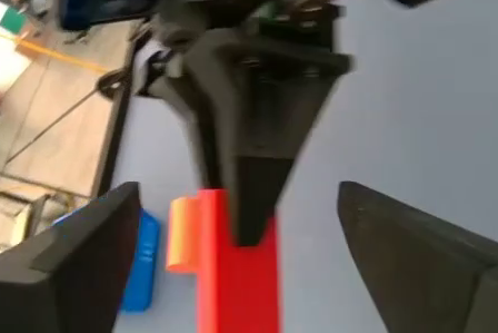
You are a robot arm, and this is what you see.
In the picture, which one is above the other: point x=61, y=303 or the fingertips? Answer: the fingertips
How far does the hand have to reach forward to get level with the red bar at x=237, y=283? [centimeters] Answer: 2.0cm
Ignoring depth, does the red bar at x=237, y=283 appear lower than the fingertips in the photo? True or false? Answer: true
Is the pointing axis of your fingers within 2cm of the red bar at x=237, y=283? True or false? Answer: false
